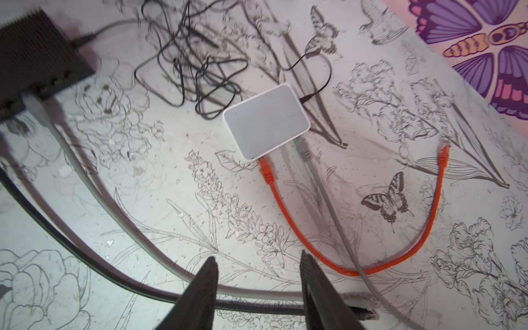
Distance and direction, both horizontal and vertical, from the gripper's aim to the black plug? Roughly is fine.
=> Right: 14 cm / down: 18 cm.
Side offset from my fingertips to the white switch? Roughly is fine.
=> Right: 1 cm.
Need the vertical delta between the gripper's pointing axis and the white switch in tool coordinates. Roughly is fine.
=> Up: 2 cm.
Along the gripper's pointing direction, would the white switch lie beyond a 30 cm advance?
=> Nope.
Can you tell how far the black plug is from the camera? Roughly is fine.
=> 23 cm.
